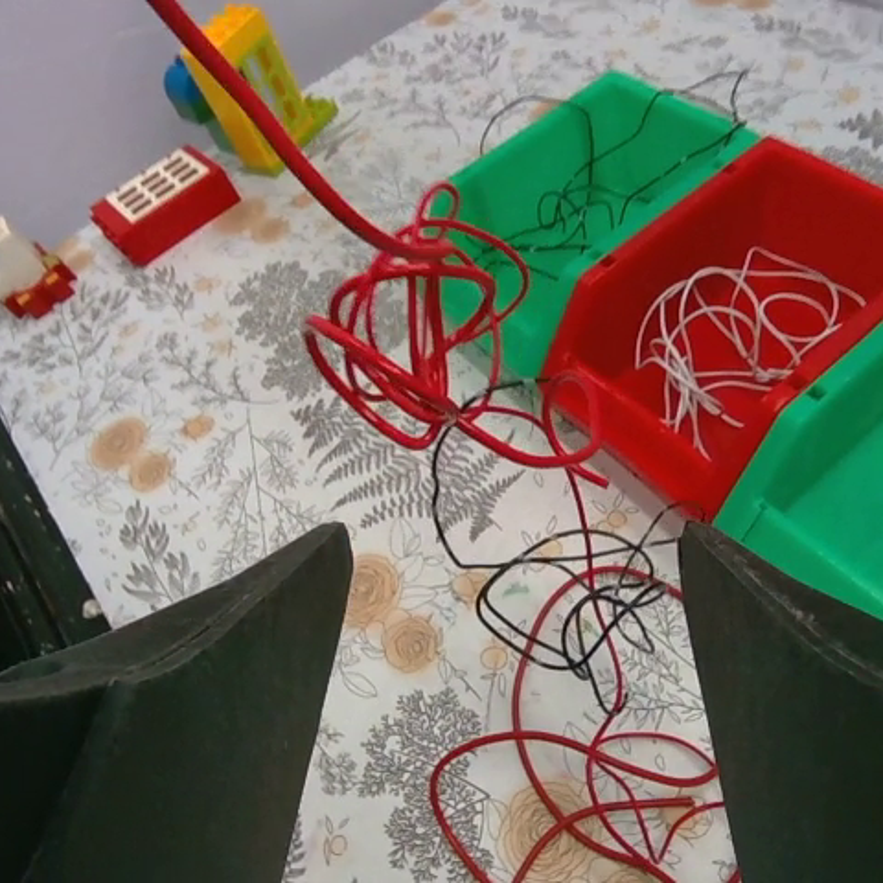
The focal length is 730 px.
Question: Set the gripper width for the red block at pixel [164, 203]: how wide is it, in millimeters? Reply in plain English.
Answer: I'd estimate 63 mm.

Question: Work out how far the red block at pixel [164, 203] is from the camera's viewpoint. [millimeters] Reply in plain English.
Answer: It's roughly 552 mm from the lens.

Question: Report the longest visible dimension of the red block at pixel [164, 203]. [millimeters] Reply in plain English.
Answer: That's around 99 mm.

